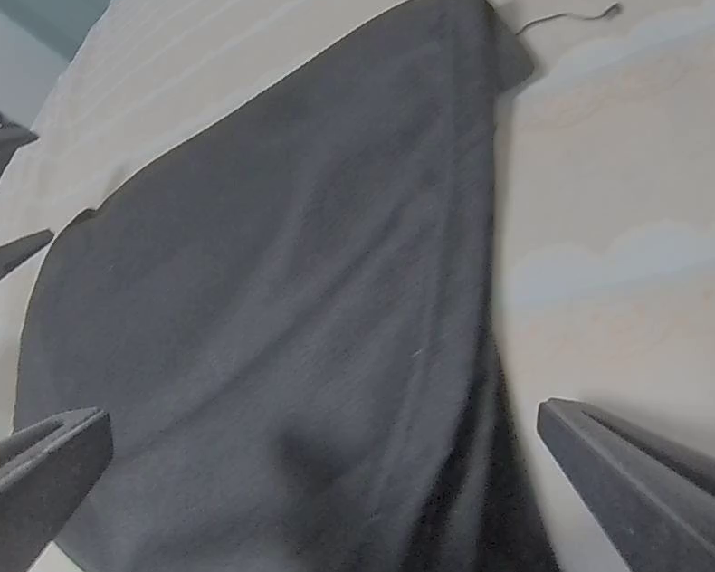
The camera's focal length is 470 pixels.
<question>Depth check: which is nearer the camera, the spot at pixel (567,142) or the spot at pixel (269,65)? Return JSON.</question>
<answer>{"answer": "spot at pixel (567,142)"}</answer>
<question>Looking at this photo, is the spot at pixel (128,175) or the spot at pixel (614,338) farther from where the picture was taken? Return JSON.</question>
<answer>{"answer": "spot at pixel (128,175)"}</answer>
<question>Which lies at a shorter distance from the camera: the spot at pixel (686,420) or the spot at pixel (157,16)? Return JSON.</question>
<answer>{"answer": "spot at pixel (686,420)"}</answer>
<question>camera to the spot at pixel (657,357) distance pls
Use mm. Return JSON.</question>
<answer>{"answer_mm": 110}</answer>
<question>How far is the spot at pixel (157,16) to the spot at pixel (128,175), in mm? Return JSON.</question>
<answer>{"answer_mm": 332}</answer>
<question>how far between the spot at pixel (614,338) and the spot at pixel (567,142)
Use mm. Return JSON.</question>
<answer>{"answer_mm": 65}</answer>
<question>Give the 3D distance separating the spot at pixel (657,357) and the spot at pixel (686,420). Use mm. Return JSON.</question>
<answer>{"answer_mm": 17}</answer>
